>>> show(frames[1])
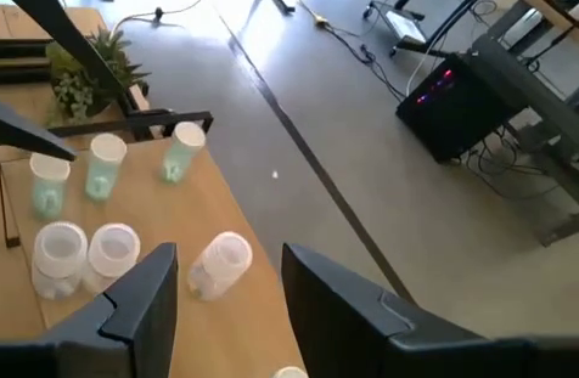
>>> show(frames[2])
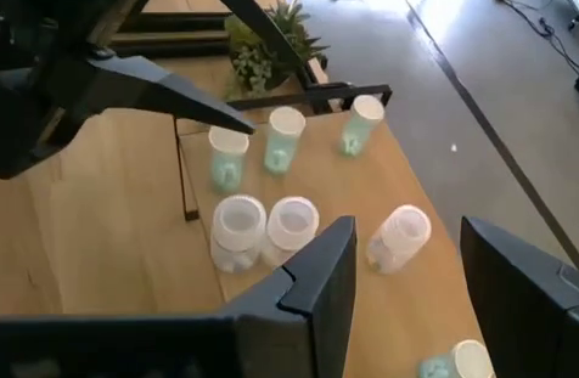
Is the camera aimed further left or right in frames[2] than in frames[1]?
left
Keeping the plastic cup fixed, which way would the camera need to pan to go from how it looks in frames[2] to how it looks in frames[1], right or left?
right
